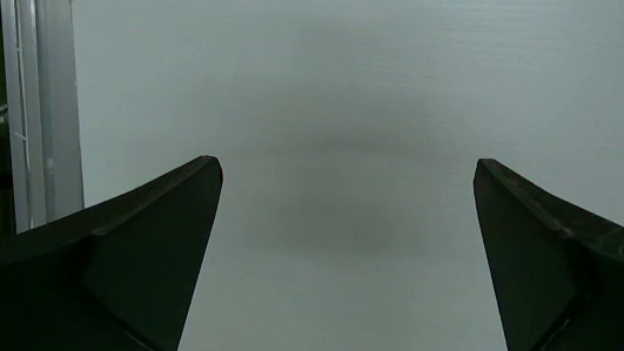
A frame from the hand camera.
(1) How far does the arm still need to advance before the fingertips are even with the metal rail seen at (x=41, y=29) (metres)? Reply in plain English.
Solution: The axial distance from the jaws to the metal rail seen at (x=41, y=29) is 0.160 m.
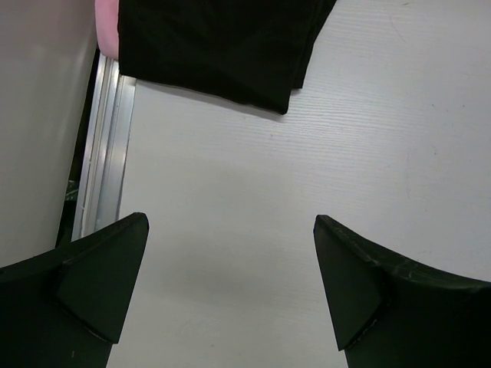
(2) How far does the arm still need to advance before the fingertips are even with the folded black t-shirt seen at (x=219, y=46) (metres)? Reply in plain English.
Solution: The axial distance from the jaws to the folded black t-shirt seen at (x=219, y=46) is 0.267 m.
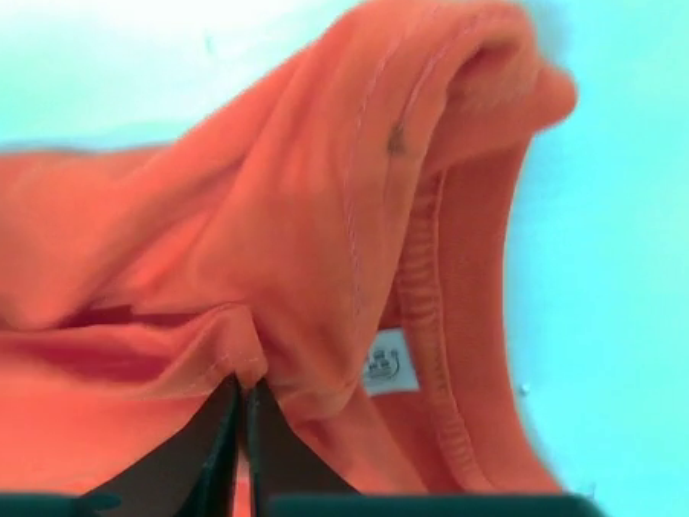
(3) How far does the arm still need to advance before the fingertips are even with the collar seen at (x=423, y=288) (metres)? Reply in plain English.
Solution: The axial distance from the jaws to the collar seen at (x=423, y=288) is 0.027 m.
